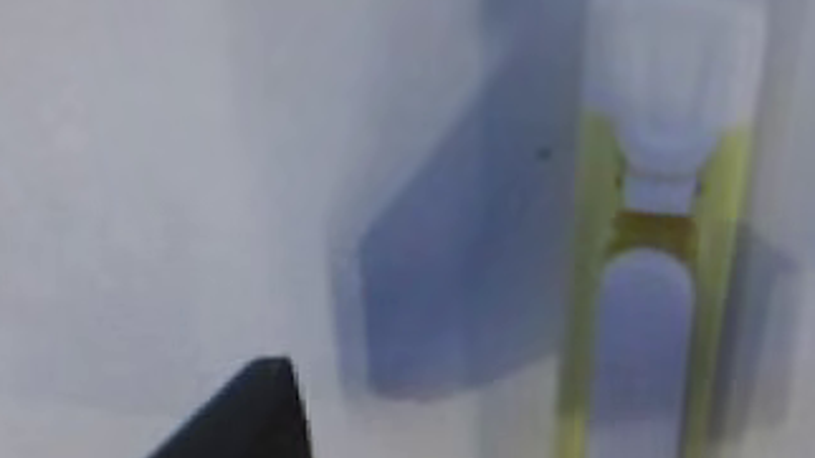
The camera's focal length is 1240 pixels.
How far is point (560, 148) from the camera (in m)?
0.118
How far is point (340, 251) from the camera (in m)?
0.124
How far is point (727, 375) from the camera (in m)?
0.128
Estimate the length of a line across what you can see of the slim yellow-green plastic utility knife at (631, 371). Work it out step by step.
True span: about 1.4 cm
Endpoints: (563, 366), (715, 379)
Apparent span = sqrt((715 - 563)^2 + (379 - 366)^2) = 153 px
